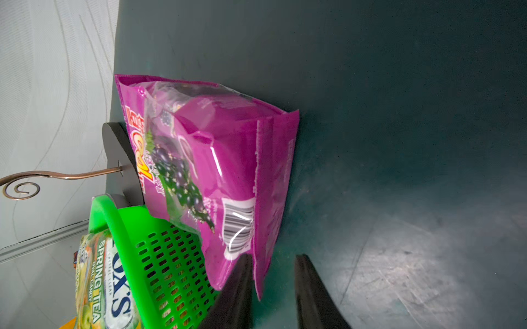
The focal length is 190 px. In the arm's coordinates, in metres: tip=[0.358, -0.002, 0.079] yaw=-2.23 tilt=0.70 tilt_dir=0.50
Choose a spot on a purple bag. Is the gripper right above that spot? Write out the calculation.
Purple bag: at (222, 159)
Going straight down, the gripper lands at: (320, 215)
Offset right in the picture ≈ -0.029 m
Offset up in the picture ≈ 0.049 m
Picture right, in the arm's axes = (cos(yaw), sin(yaw)) = (cos(-2.23), sin(-2.23)) = (-0.612, -0.790)
Picture up, in the arm's axes = (-sin(yaw), cos(yaw)) = (0.790, -0.612)
Move = offset right × picture right + offset up × picture up = -0.029 × (-0.612, -0.790) + 0.049 × (0.790, -0.612) = (0.056, -0.007) m
Target = tip + move = (0.358, -0.002) + (0.056, -0.007) = (0.414, -0.009) m
Distance to move = √(0.056² + (-0.007)²) = 0.056 m
Lined up (within 0.02 m)? 0.056 ≥ 0.02, so no
